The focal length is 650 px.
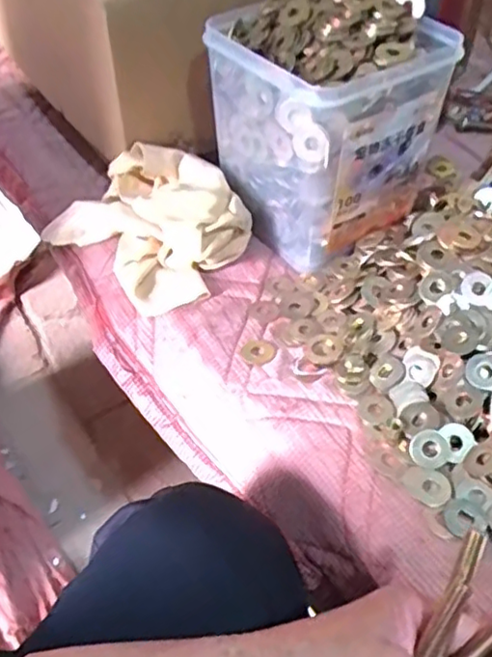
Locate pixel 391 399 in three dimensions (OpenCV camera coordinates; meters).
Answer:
(0.101, 0.050, 0.448)

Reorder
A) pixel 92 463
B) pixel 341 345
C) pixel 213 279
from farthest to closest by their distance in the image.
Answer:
1. pixel 92 463
2. pixel 213 279
3. pixel 341 345

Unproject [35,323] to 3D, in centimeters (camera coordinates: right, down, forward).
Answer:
(-35.5, -0.8, 108.7)

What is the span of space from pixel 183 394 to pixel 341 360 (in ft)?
0.40

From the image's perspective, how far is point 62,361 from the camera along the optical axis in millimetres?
1086

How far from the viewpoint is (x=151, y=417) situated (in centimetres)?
51.5

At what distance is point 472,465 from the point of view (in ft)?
1.32

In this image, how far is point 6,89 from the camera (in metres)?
0.81

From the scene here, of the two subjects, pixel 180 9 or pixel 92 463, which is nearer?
pixel 180 9

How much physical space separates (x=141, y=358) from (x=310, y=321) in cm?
14.0

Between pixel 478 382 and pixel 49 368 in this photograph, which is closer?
pixel 478 382

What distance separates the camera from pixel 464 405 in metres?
0.42

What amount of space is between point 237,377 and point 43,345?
0.71 m

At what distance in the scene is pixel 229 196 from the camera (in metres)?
0.54

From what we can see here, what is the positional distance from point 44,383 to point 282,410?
66.1cm

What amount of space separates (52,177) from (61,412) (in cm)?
48.3

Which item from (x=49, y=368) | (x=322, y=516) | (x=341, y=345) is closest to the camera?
(x=322, y=516)

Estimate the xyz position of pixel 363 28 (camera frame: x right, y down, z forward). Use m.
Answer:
(0.086, -0.221, 0.487)

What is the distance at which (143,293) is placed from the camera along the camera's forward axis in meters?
0.52

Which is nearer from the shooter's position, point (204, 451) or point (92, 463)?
point (204, 451)

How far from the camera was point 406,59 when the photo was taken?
1.554 ft

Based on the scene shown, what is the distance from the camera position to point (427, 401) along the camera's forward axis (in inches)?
17.10

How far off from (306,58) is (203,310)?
0.20 m
